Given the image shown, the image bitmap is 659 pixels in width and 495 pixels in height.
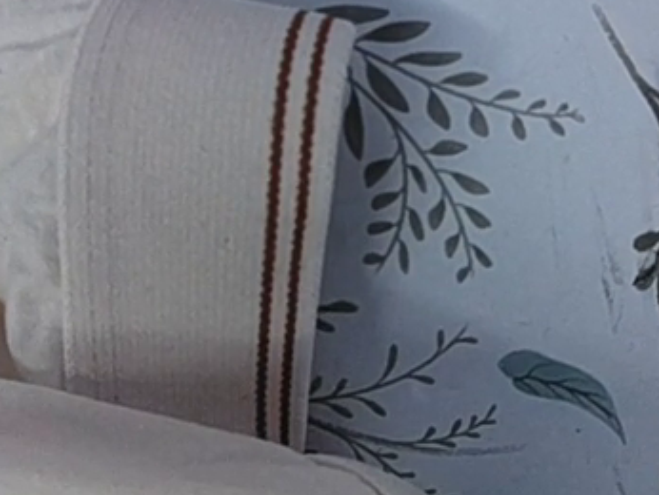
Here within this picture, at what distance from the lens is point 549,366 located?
0.096 m

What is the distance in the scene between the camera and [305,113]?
3.20 inches

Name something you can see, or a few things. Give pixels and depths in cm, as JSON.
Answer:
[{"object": "striped waistband", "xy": [202, 216], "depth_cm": 8.4}]

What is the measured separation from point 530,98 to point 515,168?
0.037ft

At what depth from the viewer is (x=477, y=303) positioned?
0.097 metres

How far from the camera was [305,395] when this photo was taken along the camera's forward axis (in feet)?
0.313

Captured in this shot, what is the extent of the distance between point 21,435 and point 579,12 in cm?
10.4

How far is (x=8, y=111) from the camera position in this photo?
89mm

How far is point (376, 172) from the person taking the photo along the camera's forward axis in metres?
0.097

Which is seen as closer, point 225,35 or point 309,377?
point 225,35

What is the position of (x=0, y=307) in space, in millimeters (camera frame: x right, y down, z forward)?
(-54, 11, 97)

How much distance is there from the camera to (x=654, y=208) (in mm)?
91

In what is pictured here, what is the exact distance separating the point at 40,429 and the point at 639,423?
9.0 centimetres

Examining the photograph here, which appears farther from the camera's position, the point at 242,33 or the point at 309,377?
the point at 309,377

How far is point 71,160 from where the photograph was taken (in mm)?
81

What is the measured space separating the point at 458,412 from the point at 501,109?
0.156 feet

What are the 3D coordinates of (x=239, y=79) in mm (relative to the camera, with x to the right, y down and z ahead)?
(-12, -21, 80)
